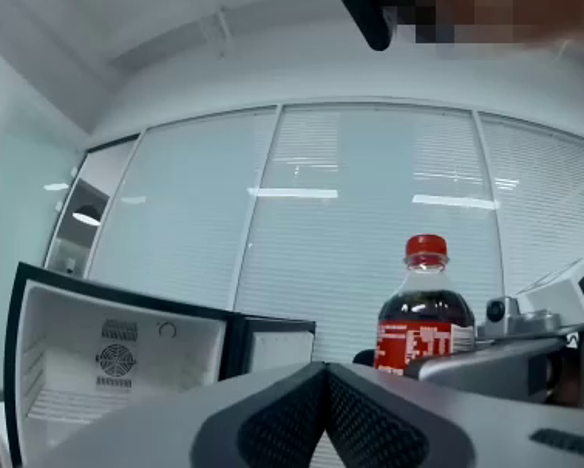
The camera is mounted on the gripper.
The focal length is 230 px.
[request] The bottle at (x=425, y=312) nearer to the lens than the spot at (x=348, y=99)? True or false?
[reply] true
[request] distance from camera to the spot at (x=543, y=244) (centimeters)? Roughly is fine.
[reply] 66 centimeters
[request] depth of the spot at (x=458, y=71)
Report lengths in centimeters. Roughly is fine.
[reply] 110 centimeters
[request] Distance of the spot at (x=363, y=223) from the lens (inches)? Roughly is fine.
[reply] 36 inches
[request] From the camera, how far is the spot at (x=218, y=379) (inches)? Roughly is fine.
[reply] 17 inches
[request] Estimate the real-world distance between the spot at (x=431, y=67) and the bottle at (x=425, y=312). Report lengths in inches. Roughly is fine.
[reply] 68 inches
